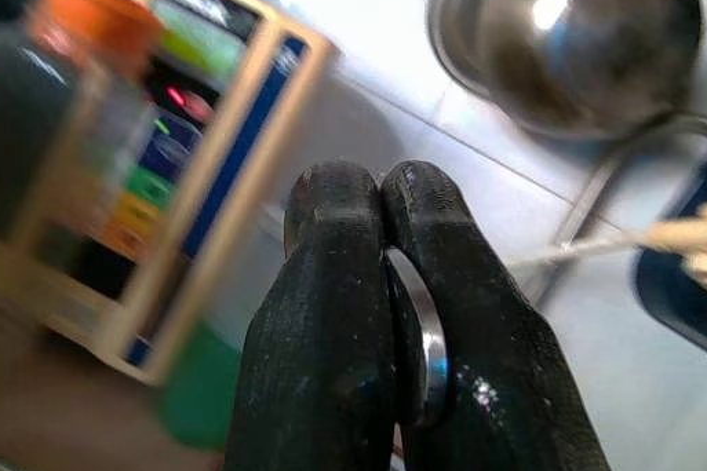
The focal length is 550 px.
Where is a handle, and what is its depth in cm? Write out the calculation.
Location: (425, 340)
Edges: (413, 262), (428, 426)
Apparent size = sqrt((428 - 413)**2 + (426 - 262)**2) = 165 px
Real size ~ 1.9 cm
Distance = focal length * real size / apparent size = 550 * 1.9 / 165 = 6.3 cm
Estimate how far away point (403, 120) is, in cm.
54.5
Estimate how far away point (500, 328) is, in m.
0.061
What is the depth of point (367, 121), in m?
0.544
